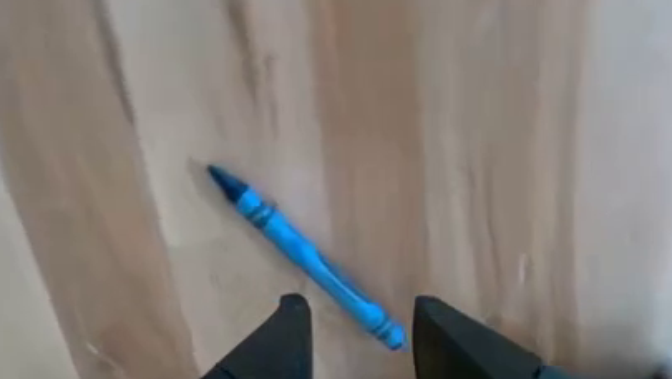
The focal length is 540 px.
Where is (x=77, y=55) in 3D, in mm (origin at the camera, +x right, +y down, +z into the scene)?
(-75, -38, 155)

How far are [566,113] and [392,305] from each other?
0.086 metres

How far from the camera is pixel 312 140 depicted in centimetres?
17.0

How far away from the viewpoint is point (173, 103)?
0.532 ft

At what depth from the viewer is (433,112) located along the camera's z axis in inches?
6.71

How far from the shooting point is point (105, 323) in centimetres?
18.5

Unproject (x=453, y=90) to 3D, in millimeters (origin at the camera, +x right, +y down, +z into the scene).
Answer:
(36, -30, 169)

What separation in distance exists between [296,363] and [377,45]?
0.363ft

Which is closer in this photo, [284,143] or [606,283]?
[284,143]

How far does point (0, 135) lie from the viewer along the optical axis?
0.160 metres

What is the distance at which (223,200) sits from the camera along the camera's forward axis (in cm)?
17.4

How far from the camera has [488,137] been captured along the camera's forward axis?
0.574ft

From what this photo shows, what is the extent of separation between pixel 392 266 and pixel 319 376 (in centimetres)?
5.3

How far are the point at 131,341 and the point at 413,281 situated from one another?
10.4 cm

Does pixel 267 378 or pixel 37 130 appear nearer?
pixel 267 378

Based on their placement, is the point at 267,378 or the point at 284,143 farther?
the point at 284,143

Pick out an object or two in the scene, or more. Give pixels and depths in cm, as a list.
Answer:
- blue crayon (307, 260): 17.9 cm

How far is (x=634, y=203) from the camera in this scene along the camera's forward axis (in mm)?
188
